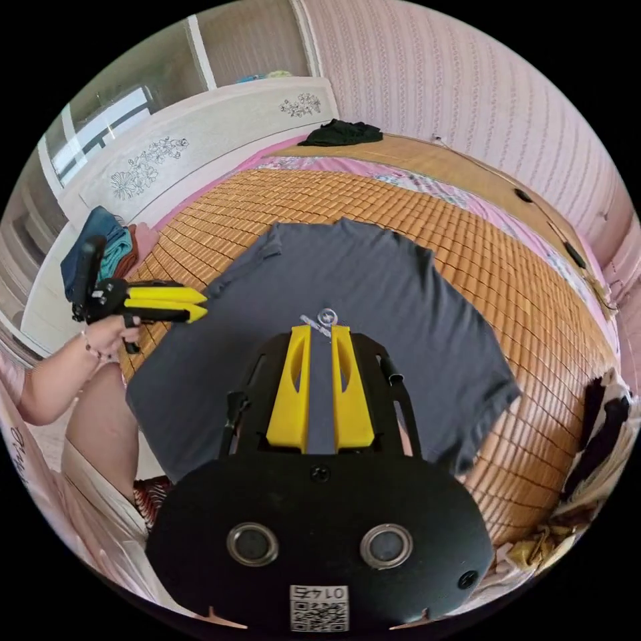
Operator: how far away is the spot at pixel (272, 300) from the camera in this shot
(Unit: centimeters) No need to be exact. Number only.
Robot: 30
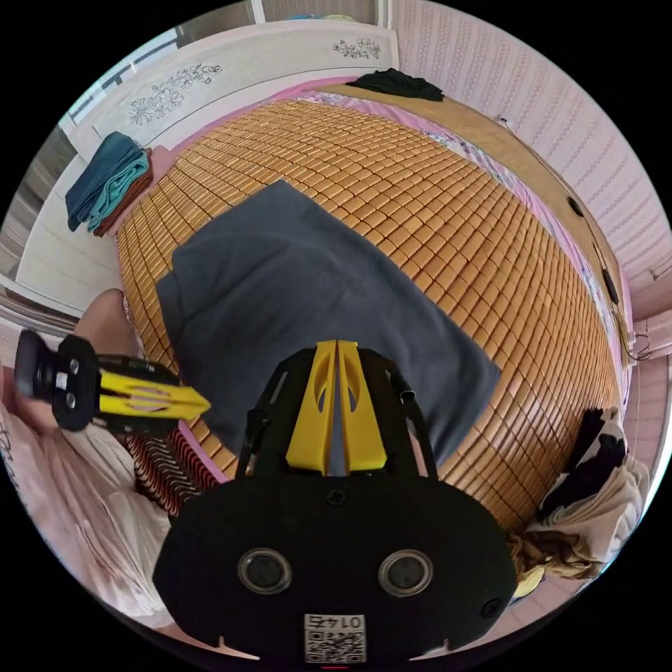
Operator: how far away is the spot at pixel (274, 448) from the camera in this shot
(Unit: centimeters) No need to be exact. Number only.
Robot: 6
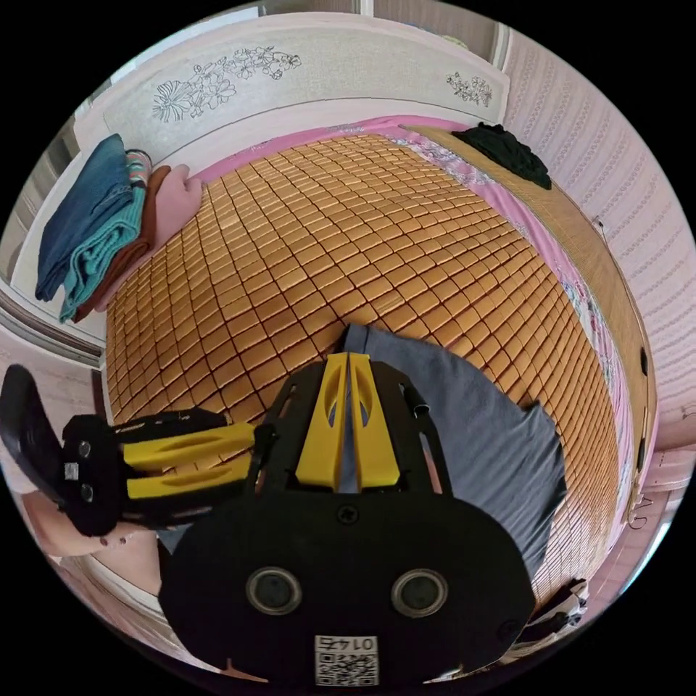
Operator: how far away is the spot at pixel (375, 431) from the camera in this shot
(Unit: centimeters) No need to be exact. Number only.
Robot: 7
